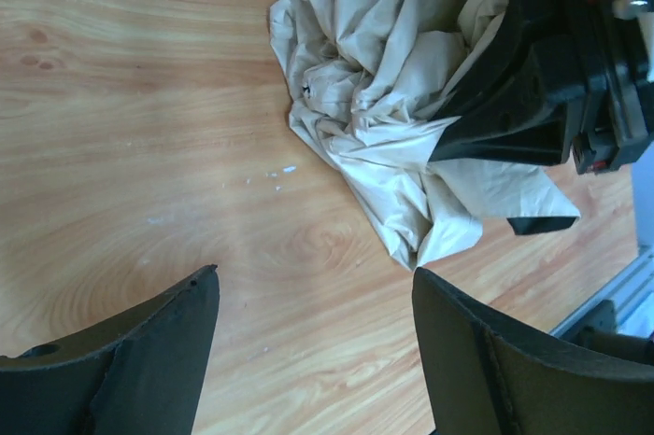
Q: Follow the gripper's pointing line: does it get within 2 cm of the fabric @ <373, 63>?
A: No
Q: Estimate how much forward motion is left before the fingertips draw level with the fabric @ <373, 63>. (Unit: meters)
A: 0.10 m
